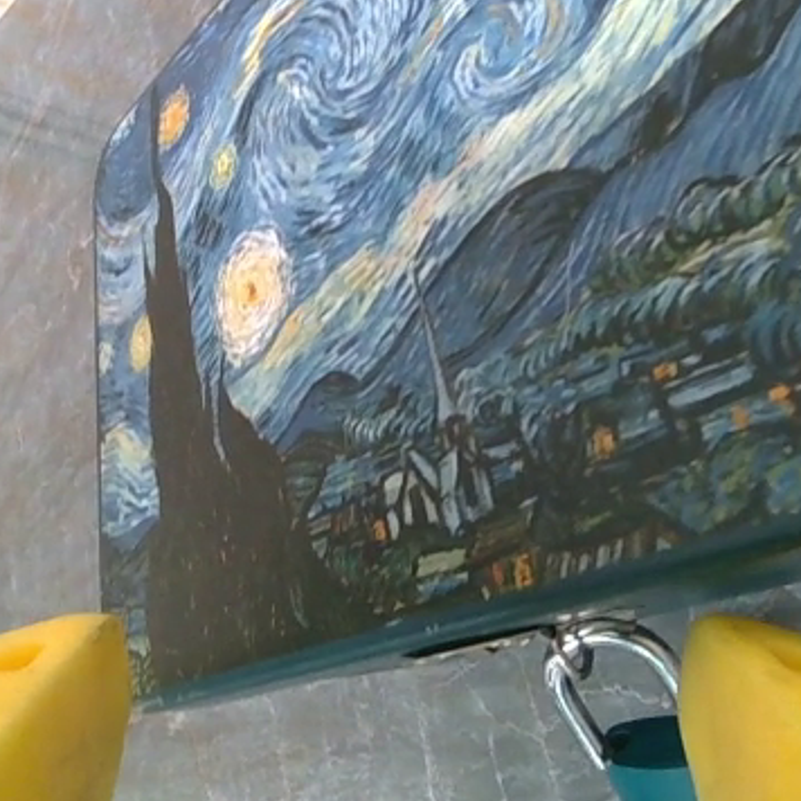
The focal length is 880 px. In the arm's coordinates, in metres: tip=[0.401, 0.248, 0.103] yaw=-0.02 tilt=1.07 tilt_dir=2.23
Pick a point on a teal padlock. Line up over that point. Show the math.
Teal padlock: at (642, 750)
Going straight down, the gripper lands at: (473, 652)
Error right in the picture: about -0.012 m, ignoring height (the point only appears right of the landing spot because of the viewpoint)
Error up in the picture: about -0.016 m
Picture right, in the arm's axes = (cos(yaw), sin(yaw)) = (cos(-0.02), sin(-0.02)) = (1.000, -0.020)
Picture up, in the arm's axes = (-sin(yaw), cos(yaw)) = (0.020, 1.000)
Move = error right * picture right + error up * picture up = -0.012 * (1.000, -0.020) + (-0.016) * (0.020, 1.000) = (-0.012, -0.016) m
Goal = tip + move = (0.401, 0.248) + (-0.012, -0.016) = (0.389, 0.232) m
Length of the move = sqrt((-0.012)^2 + (-0.016)^2) = 0.02000 m
Lined up already (within 0.02 m)? 0.02000 >= 0.02, so no
